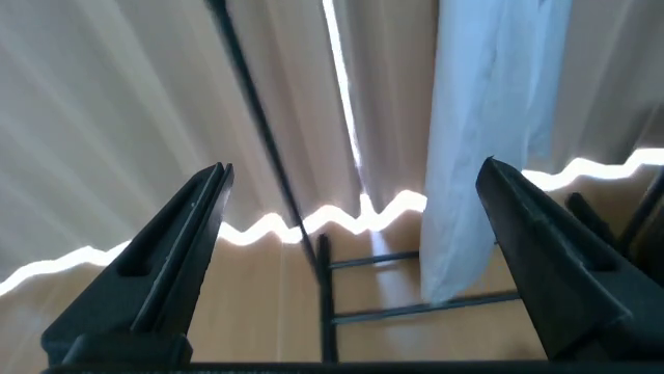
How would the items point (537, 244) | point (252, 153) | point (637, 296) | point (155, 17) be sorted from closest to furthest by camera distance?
point (637, 296), point (537, 244), point (155, 17), point (252, 153)

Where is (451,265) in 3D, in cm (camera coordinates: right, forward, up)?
(28.7, 78.3, -18.5)

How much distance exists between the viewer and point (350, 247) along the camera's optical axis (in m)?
1.086

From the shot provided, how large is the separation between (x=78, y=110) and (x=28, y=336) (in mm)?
817

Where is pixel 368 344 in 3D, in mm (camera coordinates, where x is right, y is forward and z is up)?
(105, 870, -411)

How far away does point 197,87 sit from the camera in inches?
33.26

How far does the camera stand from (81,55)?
0.770m

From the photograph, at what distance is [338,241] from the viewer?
1109 mm

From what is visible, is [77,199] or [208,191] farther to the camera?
[77,199]

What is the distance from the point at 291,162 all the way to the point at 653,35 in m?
0.884

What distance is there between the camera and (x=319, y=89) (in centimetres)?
83.3

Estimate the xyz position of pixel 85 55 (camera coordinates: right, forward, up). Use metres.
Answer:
(-0.560, 0.771, 0.300)

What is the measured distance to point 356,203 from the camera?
1.102 m

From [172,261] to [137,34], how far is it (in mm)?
813

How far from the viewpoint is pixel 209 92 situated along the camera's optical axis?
852mm

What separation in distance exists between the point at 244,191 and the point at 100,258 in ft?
2.175

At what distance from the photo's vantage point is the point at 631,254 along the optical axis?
878 millimetres

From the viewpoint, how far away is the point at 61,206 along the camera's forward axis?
1072mm

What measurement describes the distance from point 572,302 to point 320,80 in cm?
76.3

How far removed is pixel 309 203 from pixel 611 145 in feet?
2.851

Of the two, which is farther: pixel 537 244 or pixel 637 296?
pixel 537 244

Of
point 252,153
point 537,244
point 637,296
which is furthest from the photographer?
point 252,153

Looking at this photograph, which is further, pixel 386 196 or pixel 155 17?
pixel 386 196
